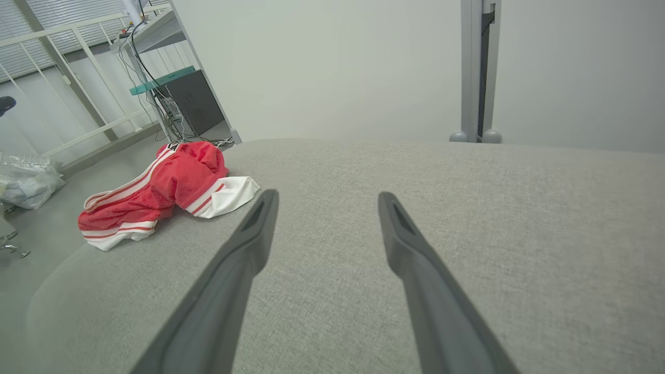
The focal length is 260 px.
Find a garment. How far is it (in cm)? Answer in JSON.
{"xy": [183, 181], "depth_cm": 31.2}
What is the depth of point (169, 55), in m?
2.642
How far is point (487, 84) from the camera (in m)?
0.543
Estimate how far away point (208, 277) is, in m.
0.067
